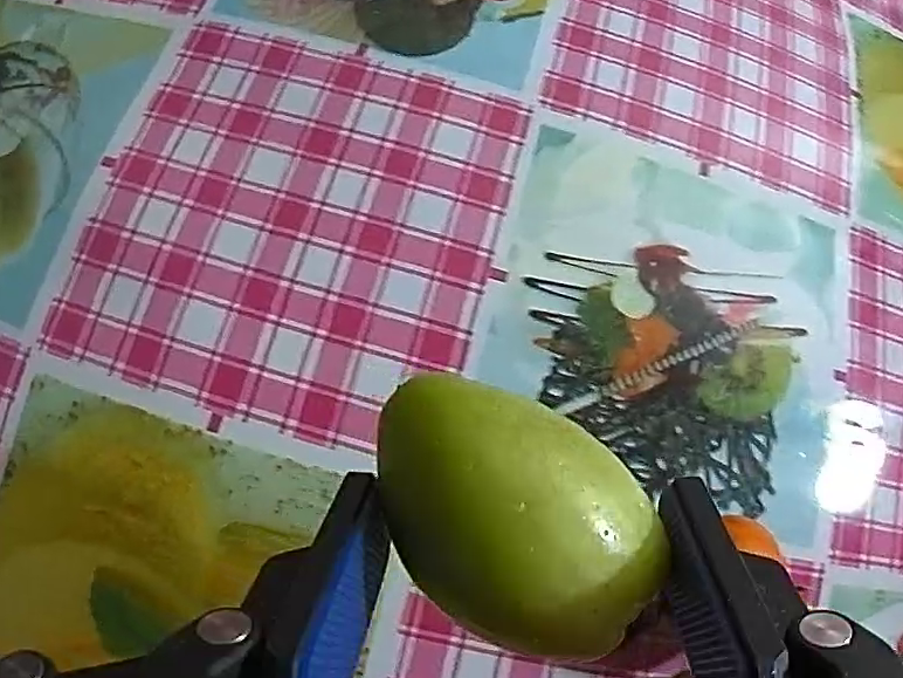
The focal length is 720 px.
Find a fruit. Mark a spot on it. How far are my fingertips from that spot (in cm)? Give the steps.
Where the fingertips would meet: pixel (514, 489), depth ≈ 13.1 cm
Fruit: pixel (518, 520), depth ≈ 9.7 cm
Ahead = object depth − fingertip depth = 9.7 − 13.1 = -3.4 cm
Right of the fingertips ≈ 0.1 cm
Down from the fingertips ≈ -0.4 cm
Total distance = √(ahead² + right² + down²) = √((-3.4)² + 0.1² + (-0.4)²) = 3.4 cm
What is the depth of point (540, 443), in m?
0.104
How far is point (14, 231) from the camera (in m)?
0.184
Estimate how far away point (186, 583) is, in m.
0.164
